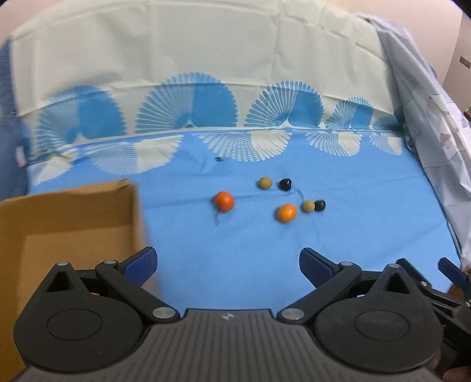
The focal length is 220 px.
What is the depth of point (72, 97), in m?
0.388
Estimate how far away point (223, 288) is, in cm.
33.1
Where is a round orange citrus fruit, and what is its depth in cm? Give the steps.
Position in the image: (223, 199)
Opposite edges: (218, 192), (230, 209)
Apparent span = sqrt((230 - 218)**2 + (209 - 192)**2) = 21 px
True span ~ 3.9 cm
Distance from the camera = focal length * true span / apparent span = 220 * 3.9 / 21 = 40.9 cm
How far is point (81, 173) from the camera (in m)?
0.451
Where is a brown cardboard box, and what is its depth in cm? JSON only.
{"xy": [87, 226], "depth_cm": 32.2}
